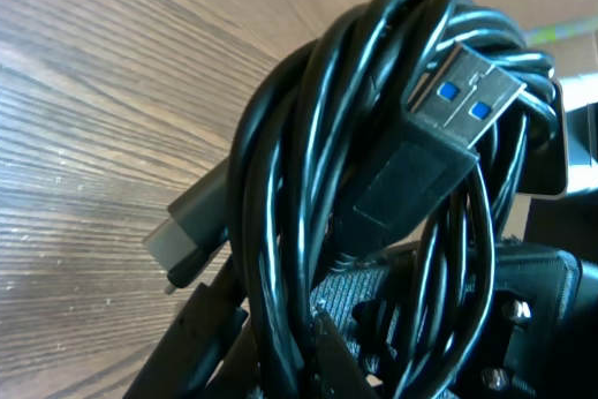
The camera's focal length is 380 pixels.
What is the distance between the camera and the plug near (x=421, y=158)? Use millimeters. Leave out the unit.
83
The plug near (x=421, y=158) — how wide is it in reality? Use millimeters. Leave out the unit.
21
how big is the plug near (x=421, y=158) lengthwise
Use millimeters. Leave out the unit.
58
